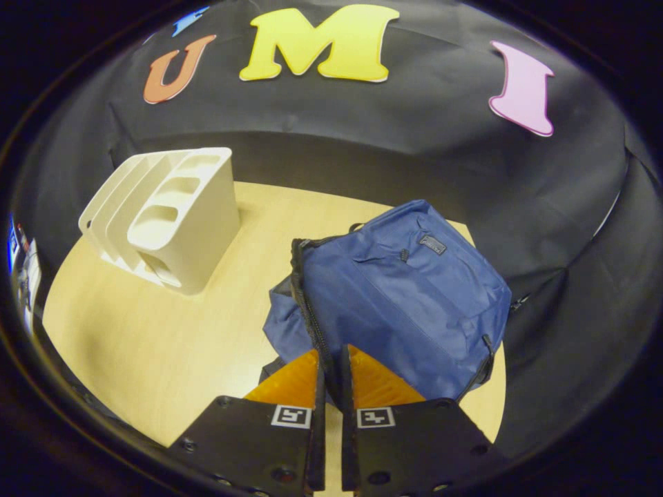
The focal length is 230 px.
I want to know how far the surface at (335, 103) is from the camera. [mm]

Its depth is about 402 mm.

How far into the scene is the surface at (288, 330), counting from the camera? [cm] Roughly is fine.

The surface at (288, 330) sits about 29 cm away.

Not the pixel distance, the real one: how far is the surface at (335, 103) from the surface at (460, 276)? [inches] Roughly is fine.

That's roughly 18 in.

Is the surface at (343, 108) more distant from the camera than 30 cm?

yes

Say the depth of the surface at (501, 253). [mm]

About 567 mm from the camera.

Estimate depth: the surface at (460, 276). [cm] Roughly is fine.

Estimated at 34 cm.

